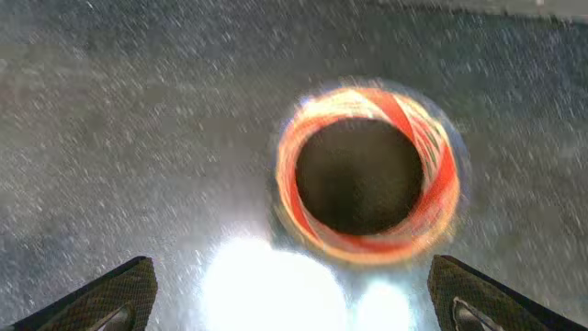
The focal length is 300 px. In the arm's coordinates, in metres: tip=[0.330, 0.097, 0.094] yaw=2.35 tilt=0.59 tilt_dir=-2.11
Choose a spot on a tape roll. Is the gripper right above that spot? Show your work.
Tape roll: at (367, 247)
Going straight down, the gripper lands at: (309, 239)
Offset right in the picture ~ 0.028 m
Offset up in the picture ~ -0.003 m
Picture right, in the arm's axes = (cos(yaw), sin(yaw)) = (cos(2.35), sin(2.35)) = (-0.703, 0.711)
Picture up, in the arm's axes = (-sin(yaw), cos(yaw)) = (-0.711, -0.703)
Move = offset right * picture right + offset up * picture up = 0.028 * (-0.703, 0.711) + (-0.003) * (-0.711, -0.703) = (-0.018, 0.022) m
Goal = tip + move = (0.330, 0.097) + (-0.018, 0.022) = (0.312, 0.119) m
Distance to move = sqrt((-0.018)**2 + 0.022**2) = 0.028 m
Lined up (within 0.02 m)? 0.028 >= 0.02, so no
